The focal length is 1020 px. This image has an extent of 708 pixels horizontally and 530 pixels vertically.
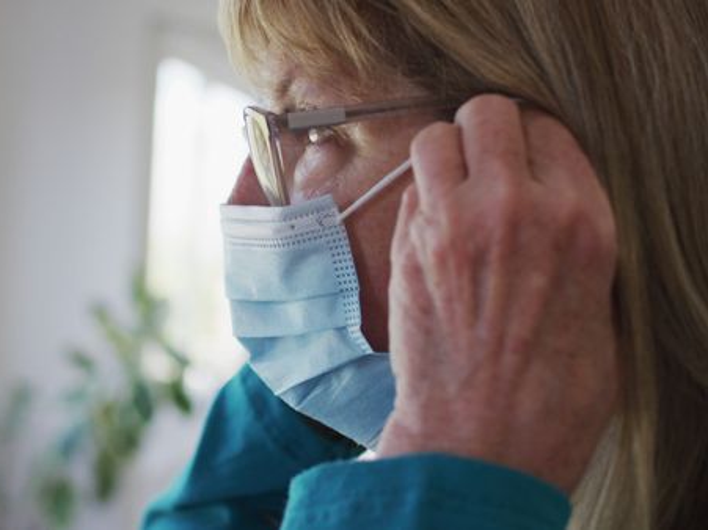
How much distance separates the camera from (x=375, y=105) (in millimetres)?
879

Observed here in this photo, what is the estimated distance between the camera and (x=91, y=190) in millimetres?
3721

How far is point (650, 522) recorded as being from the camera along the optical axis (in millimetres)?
814

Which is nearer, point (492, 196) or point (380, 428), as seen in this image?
point (492, 196)

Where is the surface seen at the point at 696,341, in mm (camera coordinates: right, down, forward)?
(265, 59, 795)

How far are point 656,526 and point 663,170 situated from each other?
0.95 ft

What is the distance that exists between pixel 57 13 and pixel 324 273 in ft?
9.69

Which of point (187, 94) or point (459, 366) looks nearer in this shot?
point (459, 366)

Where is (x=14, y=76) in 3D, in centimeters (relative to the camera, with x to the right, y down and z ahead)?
(-116, -65, 346)

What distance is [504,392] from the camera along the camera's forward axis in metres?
0.65

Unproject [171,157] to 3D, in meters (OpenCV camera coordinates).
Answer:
(-0.74, -0.43, 4.11)

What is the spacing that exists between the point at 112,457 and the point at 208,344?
49.6 inches

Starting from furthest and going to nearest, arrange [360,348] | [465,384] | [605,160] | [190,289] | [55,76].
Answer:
1. [190,289]
2. [55,76]
3. [360,348]
4. [605,160]
5. [465,384]

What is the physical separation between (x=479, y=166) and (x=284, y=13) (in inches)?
12.4

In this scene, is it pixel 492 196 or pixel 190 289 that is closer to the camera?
pixel 492 196

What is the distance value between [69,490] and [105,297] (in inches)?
33.3

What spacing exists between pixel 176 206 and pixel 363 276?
11.1ft

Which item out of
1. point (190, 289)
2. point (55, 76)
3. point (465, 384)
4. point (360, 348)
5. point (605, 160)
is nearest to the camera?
point (465, 384)

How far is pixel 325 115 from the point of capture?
90 centimetres

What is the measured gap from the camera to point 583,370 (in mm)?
669

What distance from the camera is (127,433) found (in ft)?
10.5

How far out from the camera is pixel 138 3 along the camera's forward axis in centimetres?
376

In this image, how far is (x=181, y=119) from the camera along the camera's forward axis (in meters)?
4.11
